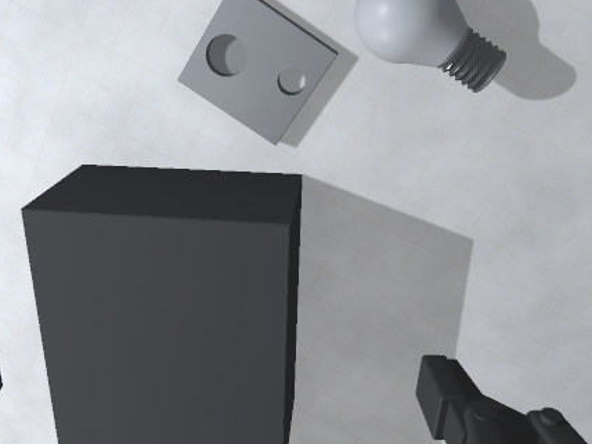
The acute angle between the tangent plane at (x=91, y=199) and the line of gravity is 0 deg.
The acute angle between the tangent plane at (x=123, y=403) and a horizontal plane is 0 deg.
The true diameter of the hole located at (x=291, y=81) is 16 mm.
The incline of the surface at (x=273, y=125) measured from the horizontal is 0 deg.
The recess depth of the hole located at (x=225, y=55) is 10 mm.
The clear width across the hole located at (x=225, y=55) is 24 mm.
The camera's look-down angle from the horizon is 68 deg.
